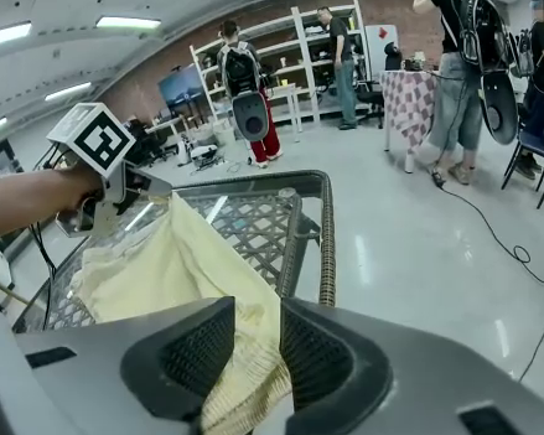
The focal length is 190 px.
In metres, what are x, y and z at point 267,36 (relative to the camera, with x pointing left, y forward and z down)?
(0.027, 2.614, -3.334)

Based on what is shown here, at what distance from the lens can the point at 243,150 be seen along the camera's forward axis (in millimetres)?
2700

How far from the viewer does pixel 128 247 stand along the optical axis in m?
0.285

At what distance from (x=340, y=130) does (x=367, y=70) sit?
1.271m

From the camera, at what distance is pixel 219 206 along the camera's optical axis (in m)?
0.375

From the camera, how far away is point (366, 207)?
1220 mm

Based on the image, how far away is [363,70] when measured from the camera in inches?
95.06

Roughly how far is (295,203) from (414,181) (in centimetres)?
147.4

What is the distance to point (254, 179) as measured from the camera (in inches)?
16.22

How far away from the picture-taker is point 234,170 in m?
2.184

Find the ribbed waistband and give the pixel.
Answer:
(229,387)

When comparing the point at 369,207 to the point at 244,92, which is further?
the point at 244,92

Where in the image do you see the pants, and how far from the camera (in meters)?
(182, 262), 0.233 meters

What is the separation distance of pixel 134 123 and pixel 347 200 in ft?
15.550

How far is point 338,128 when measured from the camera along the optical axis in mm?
2588

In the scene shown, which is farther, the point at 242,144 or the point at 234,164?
the point at 242,144

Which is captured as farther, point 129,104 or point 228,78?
point 129,104

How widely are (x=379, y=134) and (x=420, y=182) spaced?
1.182 metres

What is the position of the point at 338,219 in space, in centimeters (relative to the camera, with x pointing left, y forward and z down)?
(-43.4, 119.3, 1.8)
